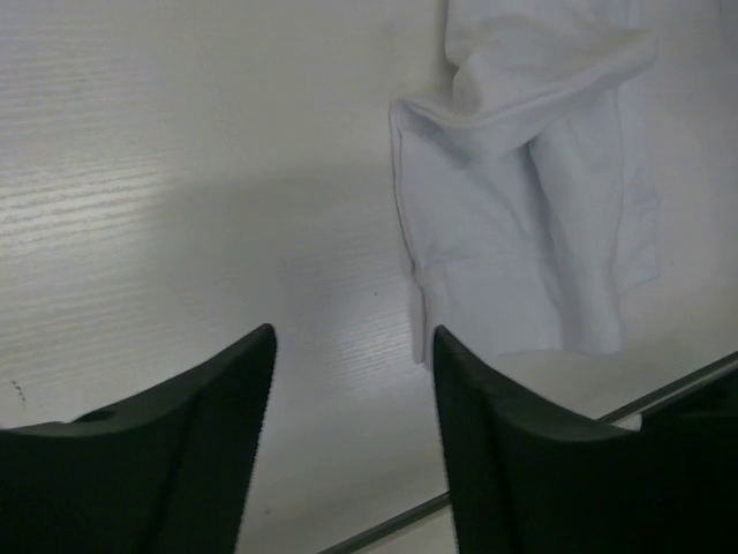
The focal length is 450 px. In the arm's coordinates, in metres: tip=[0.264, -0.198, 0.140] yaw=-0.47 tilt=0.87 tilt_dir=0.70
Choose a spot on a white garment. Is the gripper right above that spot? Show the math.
White garment: at (526, 196)
Spot straight below the gripper: (268, 288)
Error right in the image ≈ 0.189 m
Error up in the image ≈ 0.061 m
Image right, in the arm's axes = (cos(yaw), sin(yaw)) = (cos(-0.47), sin(-0.47)) = (0.892, -0.453)
Image up, in the arm's axes = (-sin(yaw), cos(yaw)) = (0.453, 0.892)
Move = error right × image right + error up × image up = 0.189 × (0.892, -0.453) + 0.061 × (0.453, 0.892) = (0.196, -0.031) m
Goal = tip + move = (0.264, -0.198) + (0.196, -0.031) = (0.460, -0.229) m
Length of the move = √(0.196² + (-0.031)²) = 0.198 m
Lined up (within 0.02 m)? 0.198 ≥ 0.02, so no
